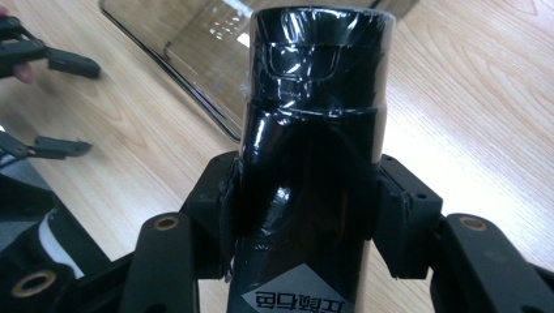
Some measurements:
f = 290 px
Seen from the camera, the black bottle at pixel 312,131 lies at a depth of 0.069 meters.
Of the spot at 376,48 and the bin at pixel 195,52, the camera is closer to the spot at 376,48.
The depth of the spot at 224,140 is 0.250 meters.
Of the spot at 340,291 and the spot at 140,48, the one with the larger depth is the spot at 140,48.
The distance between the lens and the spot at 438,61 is 0.221 meters.
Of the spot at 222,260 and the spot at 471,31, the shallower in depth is the spot at 222,260.
